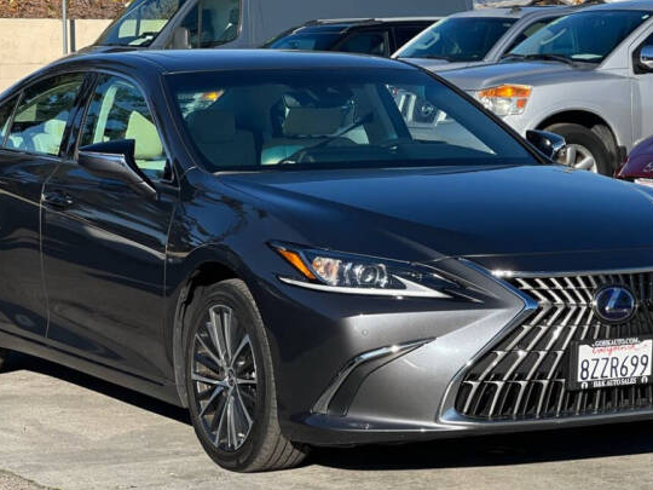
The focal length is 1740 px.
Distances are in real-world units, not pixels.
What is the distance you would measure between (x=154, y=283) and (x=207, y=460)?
0.68m

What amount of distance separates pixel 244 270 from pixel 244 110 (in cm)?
118

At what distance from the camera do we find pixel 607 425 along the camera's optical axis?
6.39 meters

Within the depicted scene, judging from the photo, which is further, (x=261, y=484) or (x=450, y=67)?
(x=450, y=67)

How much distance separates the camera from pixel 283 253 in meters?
5.85

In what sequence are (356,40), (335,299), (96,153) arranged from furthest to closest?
(356,40) → (96,153) → (335,299)

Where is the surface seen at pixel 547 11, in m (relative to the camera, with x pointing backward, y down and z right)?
(-17.71, -2.38, 2.26)

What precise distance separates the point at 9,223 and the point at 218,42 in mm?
15522

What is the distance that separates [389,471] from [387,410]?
653 mm

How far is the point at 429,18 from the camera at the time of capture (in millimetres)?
20404

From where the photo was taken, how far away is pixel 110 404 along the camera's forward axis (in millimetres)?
7569

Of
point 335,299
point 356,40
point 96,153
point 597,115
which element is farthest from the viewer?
point 356,40

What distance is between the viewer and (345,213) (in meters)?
5.98

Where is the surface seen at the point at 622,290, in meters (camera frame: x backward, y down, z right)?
(-5.73, 0.15, 0.98)

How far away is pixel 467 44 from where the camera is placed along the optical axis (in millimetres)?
17892

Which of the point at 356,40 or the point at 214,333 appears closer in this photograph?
the point at 214,333

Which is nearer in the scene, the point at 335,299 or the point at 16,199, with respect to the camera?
the point at 335,299

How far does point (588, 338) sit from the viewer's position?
5665 mm

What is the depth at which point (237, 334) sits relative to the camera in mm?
6053

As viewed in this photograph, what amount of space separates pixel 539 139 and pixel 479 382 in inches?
85.5

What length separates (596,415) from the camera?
5757mm

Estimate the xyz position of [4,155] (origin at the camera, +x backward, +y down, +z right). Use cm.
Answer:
(-789, -41, -146)

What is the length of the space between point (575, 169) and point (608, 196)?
726 mm
